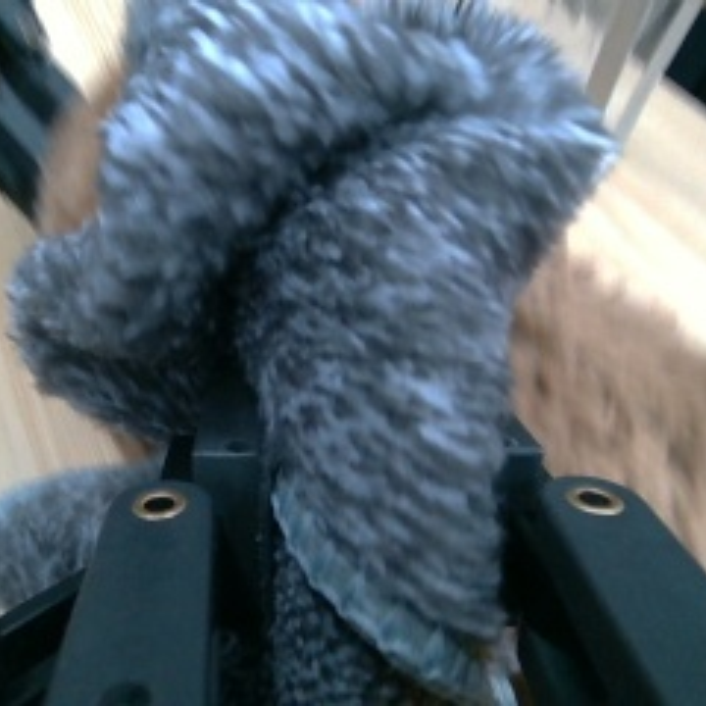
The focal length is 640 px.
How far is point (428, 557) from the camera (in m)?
0.07
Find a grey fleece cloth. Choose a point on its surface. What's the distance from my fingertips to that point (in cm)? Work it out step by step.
Where the fingertips would meet: at (331, 390), depth ≈ 11.2 cm
Grey fleece cloth: at (357, 148), depth ≈ 7.9 cm
Forward = object depth - fingertip depth = 7.9 - 11.2 = -3.3 cm
Right of the fingertips ≈ 0.1 cm
Down from the fingertips ≈ -3.2 cm
Straight-line distance = sqrt(forward^2 + right^2 + down^2) = sqrt((-3.3)^2 + 0.1^2 + (-3.2)^2) = 4.6 cm
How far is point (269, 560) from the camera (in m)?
0.08
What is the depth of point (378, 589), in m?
0.07
